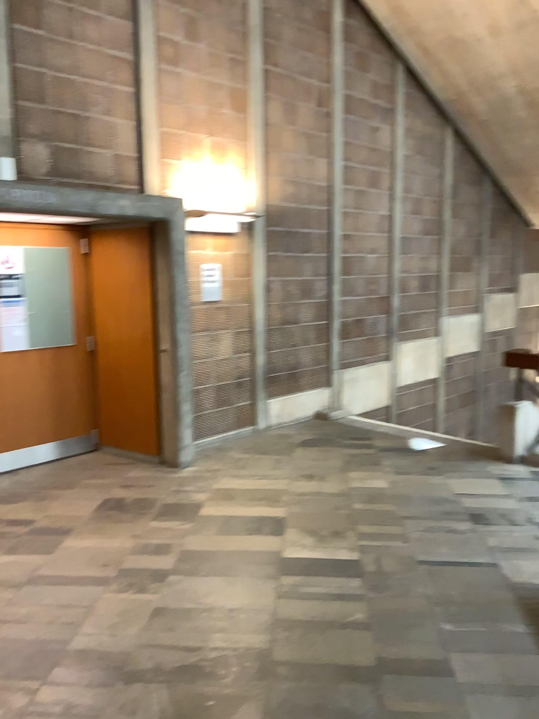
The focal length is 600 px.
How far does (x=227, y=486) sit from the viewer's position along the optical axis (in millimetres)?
4543

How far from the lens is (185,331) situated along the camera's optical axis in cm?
495

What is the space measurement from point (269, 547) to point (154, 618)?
897 mm

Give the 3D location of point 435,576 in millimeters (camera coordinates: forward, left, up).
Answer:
(3182, -891, -1197)

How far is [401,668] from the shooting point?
2.45 m

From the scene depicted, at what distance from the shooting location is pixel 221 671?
8.06 feet

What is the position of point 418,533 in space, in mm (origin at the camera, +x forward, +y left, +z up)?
(3684, -927, -1125)

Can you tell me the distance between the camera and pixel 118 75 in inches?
184

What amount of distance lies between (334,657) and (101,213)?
3266mm

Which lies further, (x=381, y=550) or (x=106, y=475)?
(x=106, y=475)

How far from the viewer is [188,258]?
495cm

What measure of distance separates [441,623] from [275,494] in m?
1.78

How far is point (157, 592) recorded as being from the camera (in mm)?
3049

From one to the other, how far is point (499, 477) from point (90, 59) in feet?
14.7

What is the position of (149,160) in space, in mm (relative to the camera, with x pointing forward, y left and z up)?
(4914, 986, 1579)

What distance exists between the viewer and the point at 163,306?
16.2 ft

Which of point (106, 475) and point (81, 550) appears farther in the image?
point (106, 475)

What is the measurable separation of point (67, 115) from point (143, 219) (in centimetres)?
91

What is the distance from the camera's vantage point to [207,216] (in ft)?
16.4

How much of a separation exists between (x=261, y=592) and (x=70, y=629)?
925 millimetres
